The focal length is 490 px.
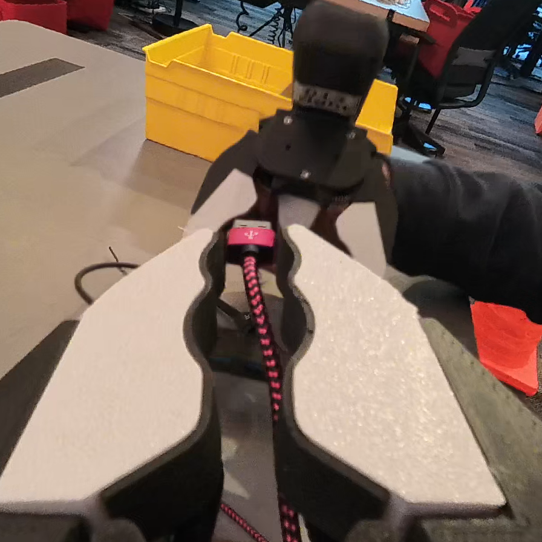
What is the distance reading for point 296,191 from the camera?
302mm

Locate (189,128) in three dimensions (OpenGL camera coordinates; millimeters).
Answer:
(-96, 165, -555)

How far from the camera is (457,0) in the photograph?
107.65 inches

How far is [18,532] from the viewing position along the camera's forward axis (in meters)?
0.058

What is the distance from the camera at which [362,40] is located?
23.0 cm

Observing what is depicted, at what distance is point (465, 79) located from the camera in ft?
8.238

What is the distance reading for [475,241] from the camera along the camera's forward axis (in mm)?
386

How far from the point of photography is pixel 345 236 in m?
0.282

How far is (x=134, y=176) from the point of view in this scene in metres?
0.504

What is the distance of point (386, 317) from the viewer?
3.74 inches

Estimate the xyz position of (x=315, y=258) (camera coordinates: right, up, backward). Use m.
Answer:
(0.010, 0.003, -0.111)
